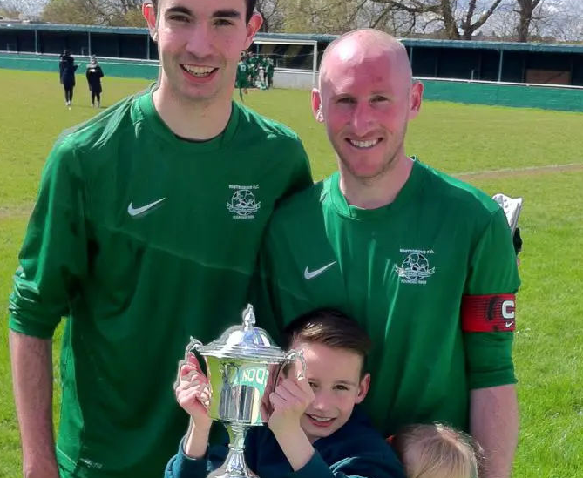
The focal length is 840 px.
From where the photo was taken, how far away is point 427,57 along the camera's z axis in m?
46.7

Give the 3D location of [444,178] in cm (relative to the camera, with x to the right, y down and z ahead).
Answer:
(42, -16, 230)

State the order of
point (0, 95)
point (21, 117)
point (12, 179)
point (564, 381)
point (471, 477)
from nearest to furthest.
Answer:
1. point (471, 477)
2. point (564, 381)
3. point (12, 179)
4. point (21, 117)
5. point (0, 95)

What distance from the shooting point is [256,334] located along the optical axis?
72.4 inches

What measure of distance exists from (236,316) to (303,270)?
0.27 metres

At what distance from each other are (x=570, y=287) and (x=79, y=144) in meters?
7.29

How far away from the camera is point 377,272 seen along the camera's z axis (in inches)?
86.2

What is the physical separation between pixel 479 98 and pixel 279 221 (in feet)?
132

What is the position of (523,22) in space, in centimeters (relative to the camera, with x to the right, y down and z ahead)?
(1706, -1596, 6210)

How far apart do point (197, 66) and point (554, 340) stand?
5501 millimetres

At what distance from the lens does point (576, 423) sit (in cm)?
531

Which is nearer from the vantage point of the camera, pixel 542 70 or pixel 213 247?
pixel 213 247

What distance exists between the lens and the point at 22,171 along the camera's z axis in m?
14.4

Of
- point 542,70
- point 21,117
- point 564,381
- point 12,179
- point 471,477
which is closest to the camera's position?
point 471,477

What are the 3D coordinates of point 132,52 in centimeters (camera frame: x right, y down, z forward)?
(-1001, -1179, 5471)

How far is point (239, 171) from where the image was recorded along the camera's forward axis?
238 centimetres

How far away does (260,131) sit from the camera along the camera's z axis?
245 centimetres

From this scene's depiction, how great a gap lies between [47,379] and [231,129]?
0.85 metres

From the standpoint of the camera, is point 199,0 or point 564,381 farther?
point 564,381

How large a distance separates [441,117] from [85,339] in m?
29.0

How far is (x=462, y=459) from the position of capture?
202 centimetres

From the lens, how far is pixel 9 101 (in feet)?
94.2

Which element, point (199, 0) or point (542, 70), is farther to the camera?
point (542, 70)
